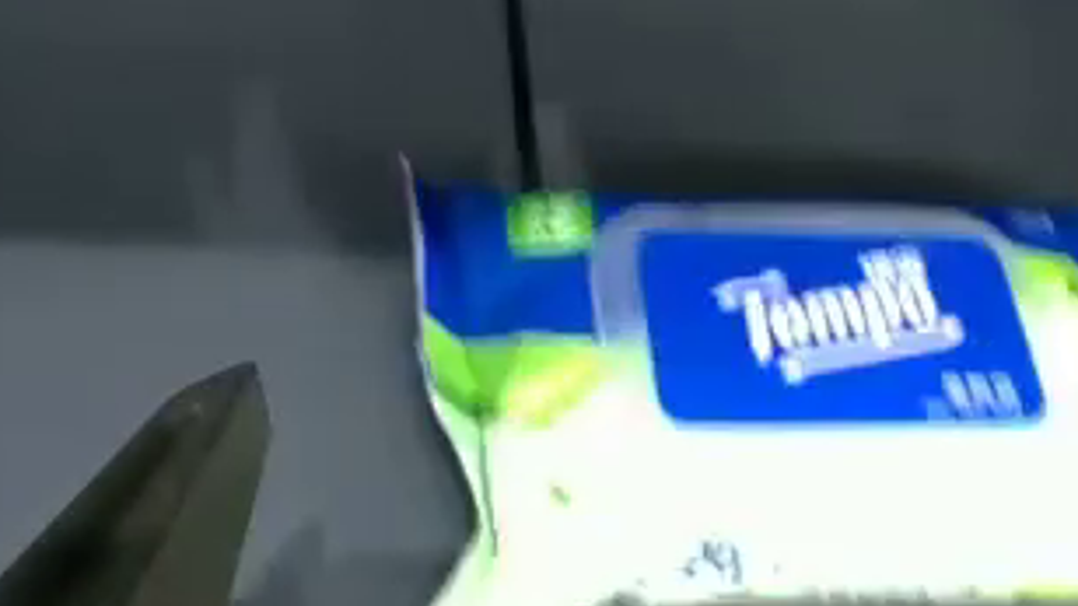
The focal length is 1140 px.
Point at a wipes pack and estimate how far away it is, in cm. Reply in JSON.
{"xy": [778, 397], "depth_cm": 26.2}
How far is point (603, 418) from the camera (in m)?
0.258
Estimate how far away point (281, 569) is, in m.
0.277
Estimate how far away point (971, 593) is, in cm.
28.6
